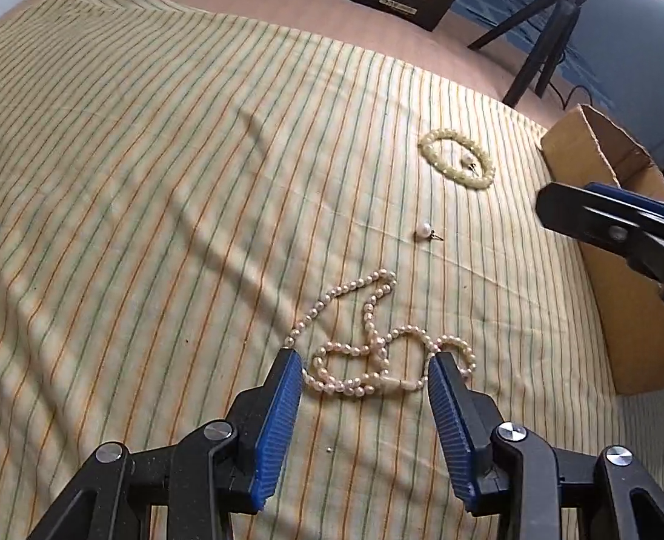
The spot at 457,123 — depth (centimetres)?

Roughly 27.5 centimetres.

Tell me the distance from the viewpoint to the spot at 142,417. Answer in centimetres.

Roughly 12.3 centimetres.

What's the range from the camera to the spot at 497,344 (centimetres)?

Roughly 18.6 centimetres.

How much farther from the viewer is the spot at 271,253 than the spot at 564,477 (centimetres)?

Roughly 11.0 centimetres.

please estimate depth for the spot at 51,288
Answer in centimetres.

Roughly 12.8 centimetres.

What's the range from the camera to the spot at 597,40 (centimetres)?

Roughly 115.0 centimetres.

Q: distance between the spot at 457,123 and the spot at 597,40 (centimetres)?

Roughly 169.6 centimetres.

